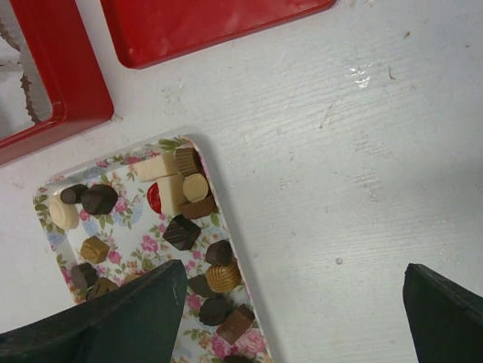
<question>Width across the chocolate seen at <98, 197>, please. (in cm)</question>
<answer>About 3.3 cm.</answer>
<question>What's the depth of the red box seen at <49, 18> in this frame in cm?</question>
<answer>About 31.9 cm.</answer>
